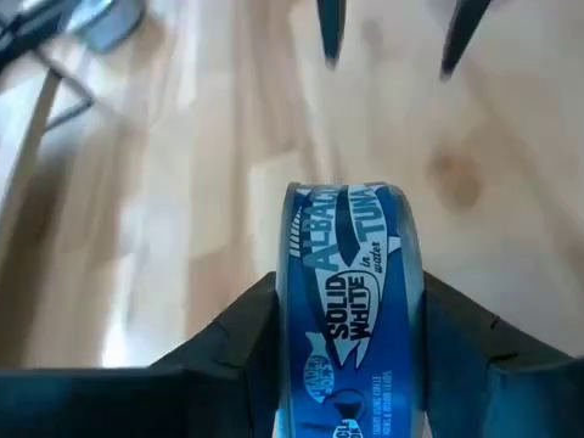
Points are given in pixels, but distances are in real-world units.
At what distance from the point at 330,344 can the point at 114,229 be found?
23.5 centimetres

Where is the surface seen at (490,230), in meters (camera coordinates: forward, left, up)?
(0.163, -0.084, -0.005)

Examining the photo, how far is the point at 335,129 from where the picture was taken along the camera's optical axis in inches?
9.00

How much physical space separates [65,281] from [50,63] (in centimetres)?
19.9

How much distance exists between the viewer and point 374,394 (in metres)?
0.080

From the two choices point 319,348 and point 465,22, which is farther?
point 465,22

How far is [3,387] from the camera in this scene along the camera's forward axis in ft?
0.116

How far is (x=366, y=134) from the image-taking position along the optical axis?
0.217 meters

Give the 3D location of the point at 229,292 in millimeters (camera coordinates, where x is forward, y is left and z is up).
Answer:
(208, 33, -39)

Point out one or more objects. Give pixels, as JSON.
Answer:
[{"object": "blue label band", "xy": [344, 263]}]

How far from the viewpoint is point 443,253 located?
0.167m

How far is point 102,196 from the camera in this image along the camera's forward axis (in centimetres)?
30.2

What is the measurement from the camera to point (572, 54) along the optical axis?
0.184 m

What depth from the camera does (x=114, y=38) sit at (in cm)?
41.5

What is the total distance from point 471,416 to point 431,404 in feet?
0.055

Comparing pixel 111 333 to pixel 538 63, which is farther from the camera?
pixel 111 333

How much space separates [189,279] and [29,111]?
21.9 centimetres
